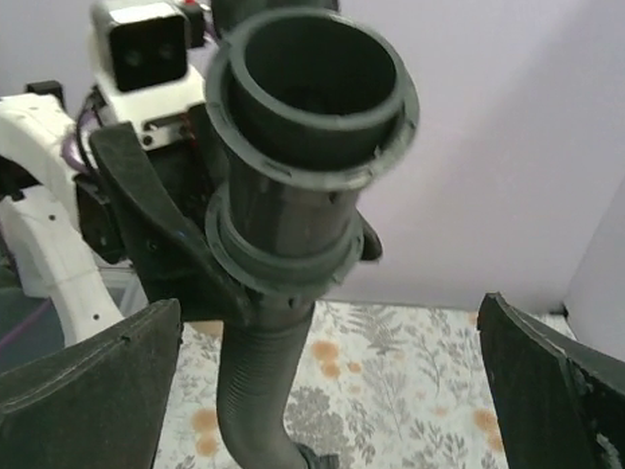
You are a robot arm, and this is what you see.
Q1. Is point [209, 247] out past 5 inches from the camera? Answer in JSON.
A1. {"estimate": true}

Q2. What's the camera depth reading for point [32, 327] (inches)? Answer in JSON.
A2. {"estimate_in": 31.9}

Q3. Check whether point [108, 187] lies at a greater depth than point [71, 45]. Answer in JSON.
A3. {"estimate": false}

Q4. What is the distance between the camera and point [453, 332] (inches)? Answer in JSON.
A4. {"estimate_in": 36.4}

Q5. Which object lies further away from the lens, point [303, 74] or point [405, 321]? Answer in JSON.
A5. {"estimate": "point [405, 321]"}

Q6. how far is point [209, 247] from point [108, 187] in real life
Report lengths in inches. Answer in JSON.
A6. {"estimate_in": 2.6}

